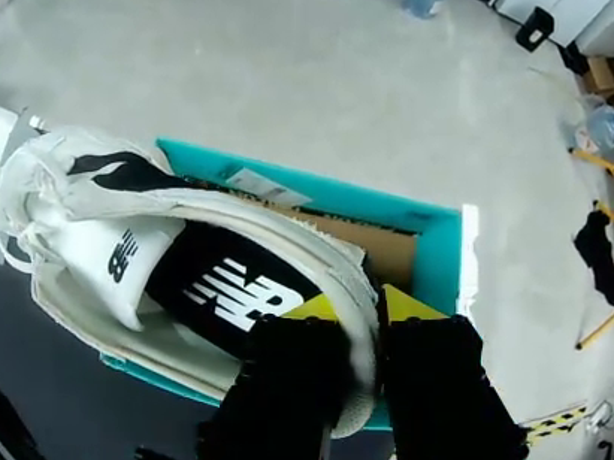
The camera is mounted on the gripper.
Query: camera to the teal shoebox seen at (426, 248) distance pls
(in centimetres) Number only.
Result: 46.3
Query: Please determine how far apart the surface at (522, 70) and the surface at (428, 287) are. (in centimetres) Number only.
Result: 218.4
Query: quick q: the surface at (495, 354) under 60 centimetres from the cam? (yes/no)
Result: No.
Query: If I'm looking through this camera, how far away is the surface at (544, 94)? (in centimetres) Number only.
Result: 162.9
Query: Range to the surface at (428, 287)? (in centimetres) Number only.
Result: 43.2
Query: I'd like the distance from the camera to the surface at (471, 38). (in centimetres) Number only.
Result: 167.6
